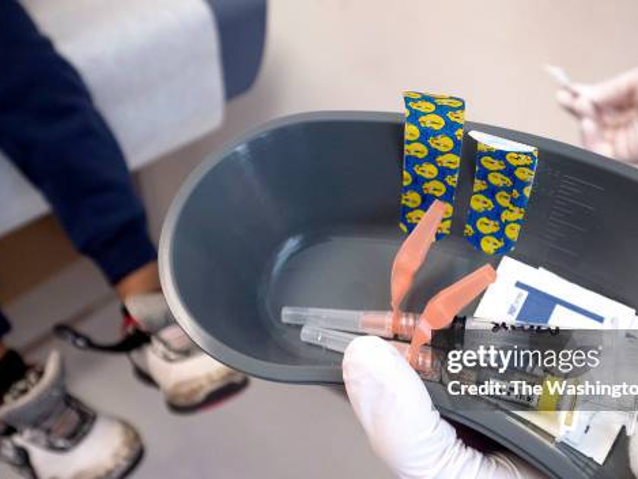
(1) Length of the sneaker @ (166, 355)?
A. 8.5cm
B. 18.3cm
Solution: B
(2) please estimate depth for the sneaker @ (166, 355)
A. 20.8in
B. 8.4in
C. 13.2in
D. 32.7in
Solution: D
